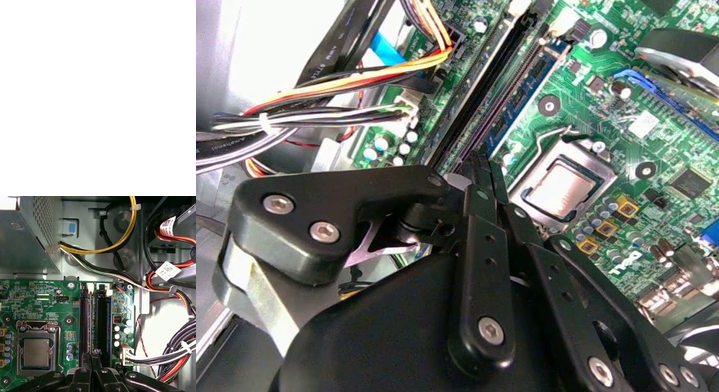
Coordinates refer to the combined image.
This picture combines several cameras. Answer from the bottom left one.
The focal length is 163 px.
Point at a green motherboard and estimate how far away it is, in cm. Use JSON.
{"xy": [32, 298], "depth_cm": 19.9}
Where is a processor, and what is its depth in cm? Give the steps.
Pixel: (36, 352)
Endpoints: (36, 339), (36, 366)
Apparent size = 366 - 339 = 27 px
Actual size ≈ 3.3 cm
Depth = focal length · actual size / apparent size = 163 · 3.3 / 27 = 19.9 cm
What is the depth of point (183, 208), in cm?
13.8
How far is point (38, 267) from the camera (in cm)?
16.5
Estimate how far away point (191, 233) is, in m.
0.162
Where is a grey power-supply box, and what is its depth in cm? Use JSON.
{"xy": [0, 241], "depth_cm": 9.3}
